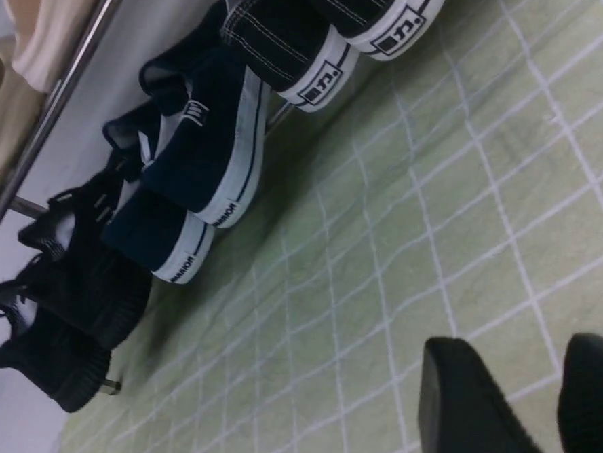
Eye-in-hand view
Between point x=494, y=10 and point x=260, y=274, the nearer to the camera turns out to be point x=494, y=10.
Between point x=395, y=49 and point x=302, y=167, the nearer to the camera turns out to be point x=395, y=49.
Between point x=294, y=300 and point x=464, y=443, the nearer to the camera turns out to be point x=464, y=443.
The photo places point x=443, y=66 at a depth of 44.9cm.
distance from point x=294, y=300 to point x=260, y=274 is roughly 7.8cm
